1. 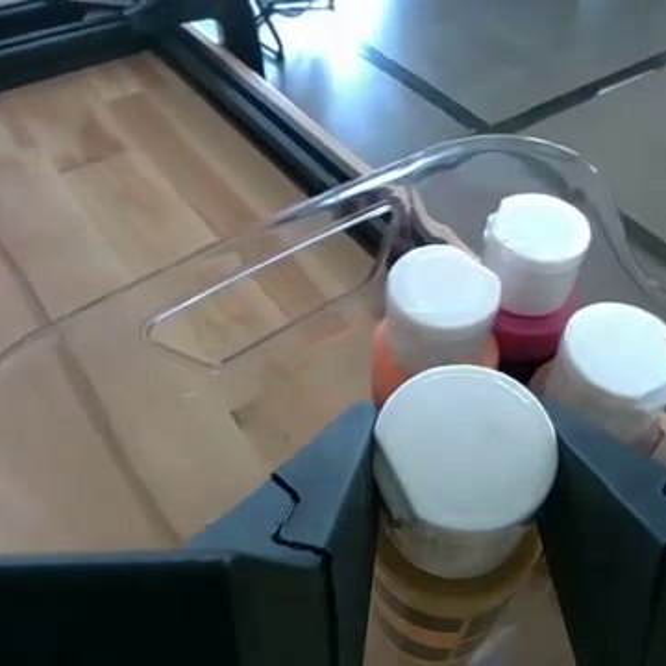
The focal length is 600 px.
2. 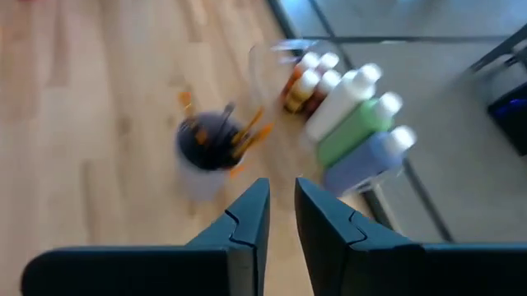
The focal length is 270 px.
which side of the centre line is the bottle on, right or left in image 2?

Right.

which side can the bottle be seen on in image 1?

Right.

